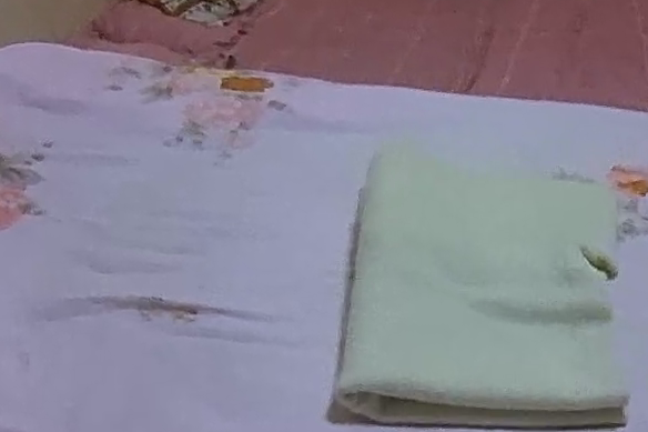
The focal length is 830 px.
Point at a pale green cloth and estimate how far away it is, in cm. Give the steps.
Position in the image: (478, 310)
Edges: (351, 282), (607, 291)
Size in the image = √((607 - 351)² + (291 - 282)²) = 256 px
Actual size ≈ 18.8 cm
Depth = focal length · actual size / size in the image = 830 · 18.8 / 256 = 61.0 cm
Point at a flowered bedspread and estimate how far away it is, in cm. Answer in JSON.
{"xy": [90, 280], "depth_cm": 62.0}
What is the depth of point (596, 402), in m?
0.526
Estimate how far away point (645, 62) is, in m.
1.740
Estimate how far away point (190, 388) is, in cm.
54.3
